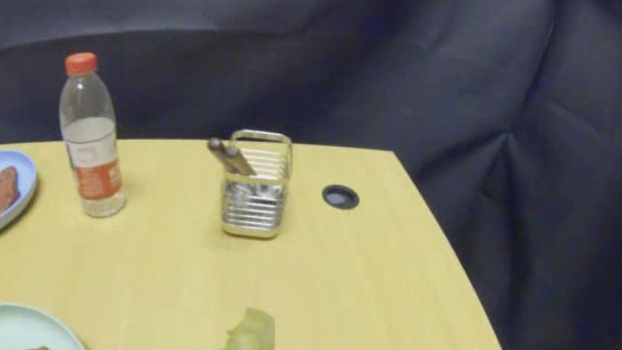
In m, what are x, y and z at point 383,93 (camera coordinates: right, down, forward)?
(0.158, -0.205, 0.769)

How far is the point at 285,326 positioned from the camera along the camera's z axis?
337 mm

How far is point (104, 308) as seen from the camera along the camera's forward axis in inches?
11.99

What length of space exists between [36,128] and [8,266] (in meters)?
0.452

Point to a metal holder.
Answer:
(257, 186)

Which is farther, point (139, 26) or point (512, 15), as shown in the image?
point (512, 15)

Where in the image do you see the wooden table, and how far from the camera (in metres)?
(165, 272), 0.369 metres

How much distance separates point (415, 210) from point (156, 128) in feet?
1.750

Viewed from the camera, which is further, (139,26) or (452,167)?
(452,167)

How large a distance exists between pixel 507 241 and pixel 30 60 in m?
1.149

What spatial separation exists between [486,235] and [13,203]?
99.4 cm

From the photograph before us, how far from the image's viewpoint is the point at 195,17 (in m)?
0.594

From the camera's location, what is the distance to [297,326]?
34.1 cm

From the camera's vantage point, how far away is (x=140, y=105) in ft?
2.183

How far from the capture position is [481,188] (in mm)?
875

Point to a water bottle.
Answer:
(91, 138)

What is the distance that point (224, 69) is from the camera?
0.672 m

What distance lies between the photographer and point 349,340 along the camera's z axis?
337mm

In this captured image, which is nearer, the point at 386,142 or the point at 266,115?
the point at 266,115

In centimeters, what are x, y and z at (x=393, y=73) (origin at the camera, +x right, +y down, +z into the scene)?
(17.7, -25.1, 73.9)
